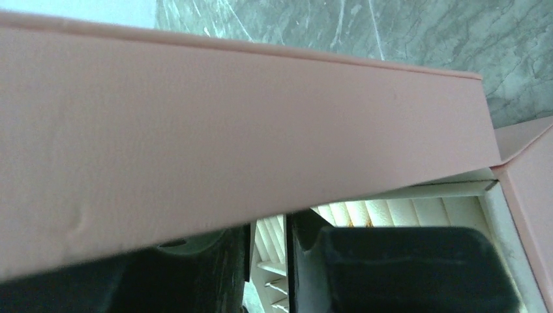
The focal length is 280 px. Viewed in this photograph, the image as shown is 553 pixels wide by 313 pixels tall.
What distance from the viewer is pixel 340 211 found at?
0.164 metres

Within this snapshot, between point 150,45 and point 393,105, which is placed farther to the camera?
point 393,105

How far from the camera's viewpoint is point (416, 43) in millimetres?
168

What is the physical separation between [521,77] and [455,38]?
3.7 cm

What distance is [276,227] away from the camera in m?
0.234

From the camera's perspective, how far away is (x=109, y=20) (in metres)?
0.509

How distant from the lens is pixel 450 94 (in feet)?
0.265

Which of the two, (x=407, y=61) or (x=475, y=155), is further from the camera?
(x=407, y=61)

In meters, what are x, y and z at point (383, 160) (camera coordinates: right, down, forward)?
(0.022, 0.001, 0.062)

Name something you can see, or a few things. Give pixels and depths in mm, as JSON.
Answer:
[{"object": "lid", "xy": [229, 111], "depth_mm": 46}]

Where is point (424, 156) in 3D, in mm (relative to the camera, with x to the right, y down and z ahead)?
(36, 0, 70)

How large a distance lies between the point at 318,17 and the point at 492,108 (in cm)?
13.9

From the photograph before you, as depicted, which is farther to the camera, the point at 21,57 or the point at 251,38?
the point at 251,38

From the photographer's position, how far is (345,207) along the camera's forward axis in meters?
0.160

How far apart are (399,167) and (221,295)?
0.053 metres

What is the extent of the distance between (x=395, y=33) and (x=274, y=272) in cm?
21.4

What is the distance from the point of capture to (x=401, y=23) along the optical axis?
0.172 meters

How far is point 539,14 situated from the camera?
0.124 m
